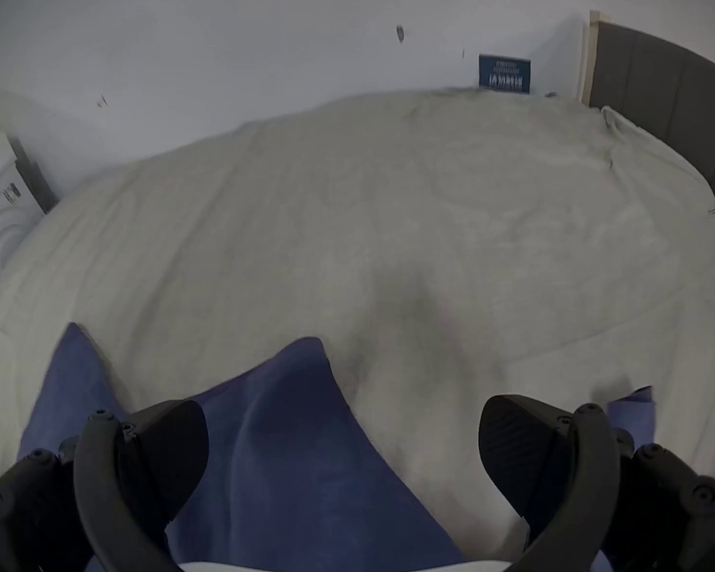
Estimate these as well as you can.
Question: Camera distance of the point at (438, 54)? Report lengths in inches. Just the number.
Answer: 21

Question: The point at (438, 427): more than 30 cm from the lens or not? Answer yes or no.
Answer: no

